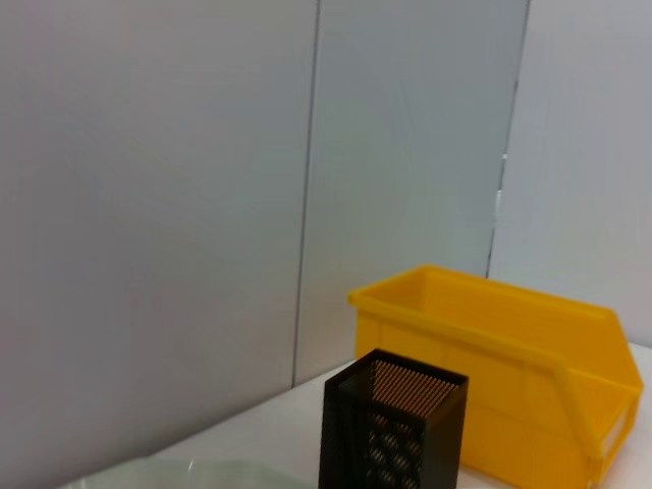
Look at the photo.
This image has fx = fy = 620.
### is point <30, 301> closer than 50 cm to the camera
yes

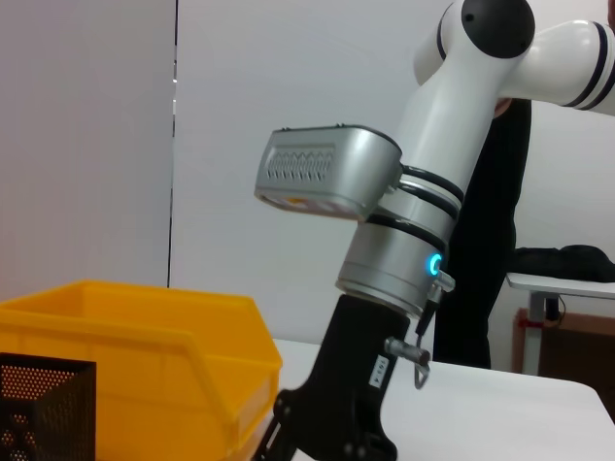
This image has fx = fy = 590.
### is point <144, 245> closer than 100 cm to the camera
yes

